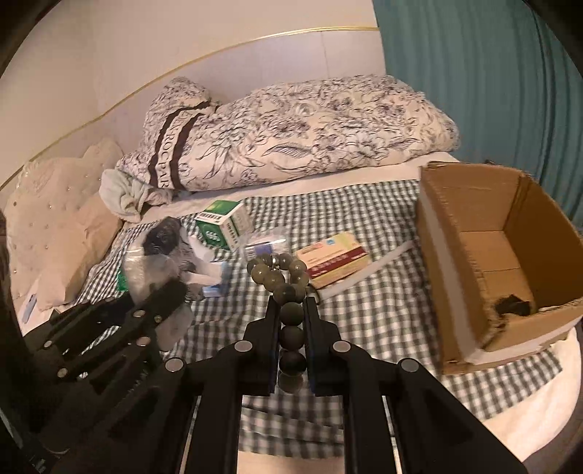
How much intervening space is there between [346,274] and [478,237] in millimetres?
277

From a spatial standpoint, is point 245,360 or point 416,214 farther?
point 416,214

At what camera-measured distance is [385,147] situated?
0.570 meters

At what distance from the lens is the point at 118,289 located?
0.431 m

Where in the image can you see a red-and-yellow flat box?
[333, 259]

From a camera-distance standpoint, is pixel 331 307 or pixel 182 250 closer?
pixel 182 250

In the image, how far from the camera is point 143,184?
0.668 metres

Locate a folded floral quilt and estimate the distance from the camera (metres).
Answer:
(292, 135), 0.570 metres

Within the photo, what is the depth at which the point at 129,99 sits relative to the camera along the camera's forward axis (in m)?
1.016

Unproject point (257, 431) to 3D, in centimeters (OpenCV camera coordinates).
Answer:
(-3.9, 21.2, 18.8)

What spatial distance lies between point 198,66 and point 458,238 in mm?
1453

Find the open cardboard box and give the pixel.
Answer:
(510, 248)

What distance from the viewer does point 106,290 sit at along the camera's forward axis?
17.17 inches

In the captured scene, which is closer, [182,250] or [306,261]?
[182,250]

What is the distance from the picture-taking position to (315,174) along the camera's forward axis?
640 millimetres

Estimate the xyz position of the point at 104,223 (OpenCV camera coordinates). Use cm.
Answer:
(-67.5, -7.6, 59.9)

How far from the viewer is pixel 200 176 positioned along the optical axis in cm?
58.8

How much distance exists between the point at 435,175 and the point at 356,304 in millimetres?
235

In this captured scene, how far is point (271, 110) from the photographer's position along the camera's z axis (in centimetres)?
63.9

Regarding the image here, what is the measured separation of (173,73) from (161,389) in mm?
1564
